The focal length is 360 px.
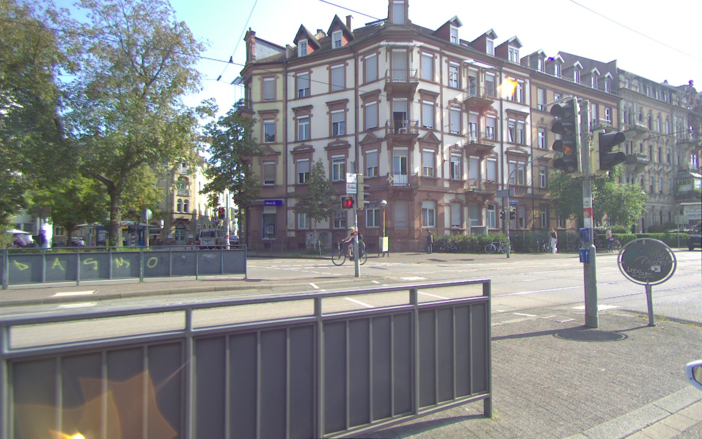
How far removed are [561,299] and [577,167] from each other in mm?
3307

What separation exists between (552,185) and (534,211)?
4537mm

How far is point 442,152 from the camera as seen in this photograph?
2858cm

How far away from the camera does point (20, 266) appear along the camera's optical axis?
8885 mm

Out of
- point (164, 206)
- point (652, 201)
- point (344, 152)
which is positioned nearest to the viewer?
point (344, 152)

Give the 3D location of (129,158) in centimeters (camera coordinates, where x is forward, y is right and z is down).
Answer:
(1617, -1008, -275)

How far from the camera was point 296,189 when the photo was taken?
30767 mm

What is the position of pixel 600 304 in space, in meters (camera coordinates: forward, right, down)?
(6.77, 4.64, 1.49)

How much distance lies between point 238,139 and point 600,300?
27352 millimetres

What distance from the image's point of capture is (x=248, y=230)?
3295 cm

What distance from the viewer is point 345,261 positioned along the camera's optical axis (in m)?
17.5

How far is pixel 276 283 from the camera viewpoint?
9820mm

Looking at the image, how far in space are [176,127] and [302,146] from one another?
15.7m

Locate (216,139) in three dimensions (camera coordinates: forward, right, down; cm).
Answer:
(2754, -1053, -610)

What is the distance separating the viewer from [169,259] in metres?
10.3

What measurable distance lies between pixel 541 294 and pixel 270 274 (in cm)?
810

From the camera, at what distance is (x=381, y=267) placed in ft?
45.5

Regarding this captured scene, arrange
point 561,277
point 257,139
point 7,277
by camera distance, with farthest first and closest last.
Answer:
point 257,139
point 561,277
point 7,277

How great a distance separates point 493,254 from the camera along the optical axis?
75.4 ft

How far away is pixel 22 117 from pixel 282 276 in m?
13.9

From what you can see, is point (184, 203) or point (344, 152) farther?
point (184, 203)

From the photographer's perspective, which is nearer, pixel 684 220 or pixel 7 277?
pixel 7 277

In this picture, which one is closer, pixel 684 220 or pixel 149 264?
pixel 149 264
